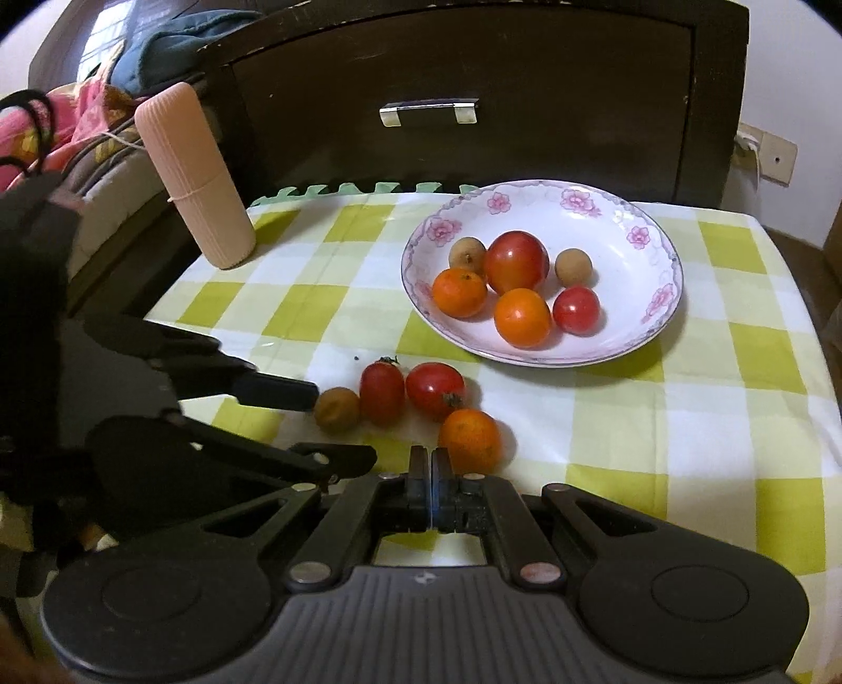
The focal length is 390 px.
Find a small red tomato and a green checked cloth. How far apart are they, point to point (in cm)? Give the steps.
Small red tomato: pixel (434, 385), depth ≈ 20.3 cm
Green checked cloth: pixel (711, 431), depth ≈ 17.4 cm
Offset across the image ≈ 15.7 cm
Depth offset = 20.3 - 17.4 = 2.9 cm
Total distance = sqrt(offset across the image^2 + depth offset^2) = sqrt(15.7^2 + 2.9^2) = 16.0 cm
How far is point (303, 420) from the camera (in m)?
0.23
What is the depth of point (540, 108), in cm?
27.2
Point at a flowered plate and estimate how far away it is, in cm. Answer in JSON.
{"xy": [638, 276], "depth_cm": 23.3}
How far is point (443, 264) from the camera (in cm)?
27.3
